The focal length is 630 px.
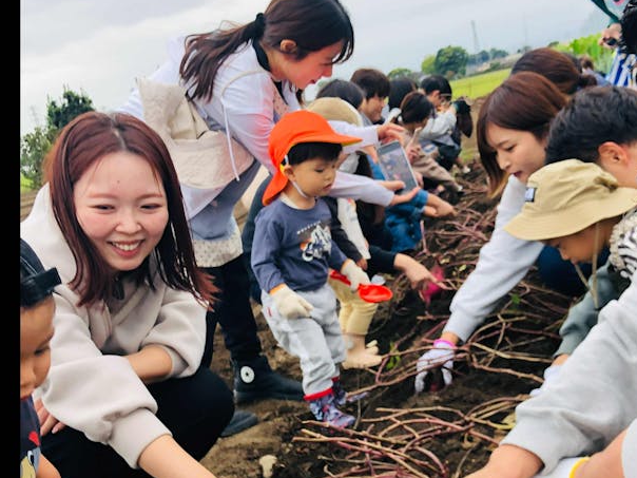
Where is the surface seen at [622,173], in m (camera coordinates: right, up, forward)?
(0.94, 0.20, 1.88)

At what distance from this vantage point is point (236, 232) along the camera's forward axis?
7.40 ft

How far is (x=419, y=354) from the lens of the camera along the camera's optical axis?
8.78 feet

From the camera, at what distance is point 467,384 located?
2130 mm

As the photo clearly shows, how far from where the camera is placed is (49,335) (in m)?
0.93

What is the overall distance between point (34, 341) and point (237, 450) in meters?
1.36

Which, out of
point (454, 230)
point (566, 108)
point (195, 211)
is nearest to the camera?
point (195, 211)

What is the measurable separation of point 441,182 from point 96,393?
409 cm

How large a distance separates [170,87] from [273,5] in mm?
518

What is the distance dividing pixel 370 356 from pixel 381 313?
56 cm

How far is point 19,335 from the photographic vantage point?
0.83m

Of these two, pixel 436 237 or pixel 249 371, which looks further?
pixel 436 237

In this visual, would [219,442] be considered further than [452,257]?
No

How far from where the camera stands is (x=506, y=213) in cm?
239

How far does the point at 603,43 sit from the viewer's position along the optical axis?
344cm

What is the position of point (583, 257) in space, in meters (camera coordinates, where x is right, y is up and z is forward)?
(0.80, -0.06, 1.85)

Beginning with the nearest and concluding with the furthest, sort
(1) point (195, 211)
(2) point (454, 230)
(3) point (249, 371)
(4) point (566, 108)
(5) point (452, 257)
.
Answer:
(1) point (195, 211)
(4) point (566, 108)
(3) point (249, 371)
(5) point (452, 257)
(2) point (454, 230)

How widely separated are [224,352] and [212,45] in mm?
2132

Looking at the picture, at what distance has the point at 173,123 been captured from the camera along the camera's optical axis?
4.51 ft

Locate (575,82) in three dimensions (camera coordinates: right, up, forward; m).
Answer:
(1.05, 0.64, 2.51)

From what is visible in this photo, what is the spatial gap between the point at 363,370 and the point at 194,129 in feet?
5.49

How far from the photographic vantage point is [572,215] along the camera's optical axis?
5.68ft

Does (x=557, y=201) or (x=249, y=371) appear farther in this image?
(x=249, y=371)
